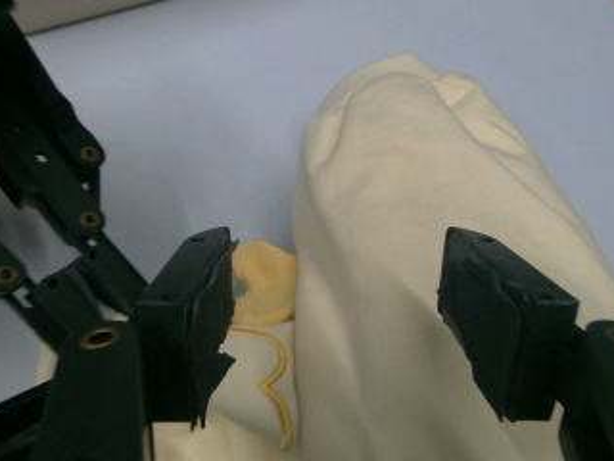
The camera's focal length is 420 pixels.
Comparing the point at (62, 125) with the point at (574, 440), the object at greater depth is the point at (62, 125).
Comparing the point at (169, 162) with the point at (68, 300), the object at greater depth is the point at (169, 162).
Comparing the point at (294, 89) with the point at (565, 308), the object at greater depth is the point at (294, 89).
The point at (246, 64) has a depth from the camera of 27.1 cm.
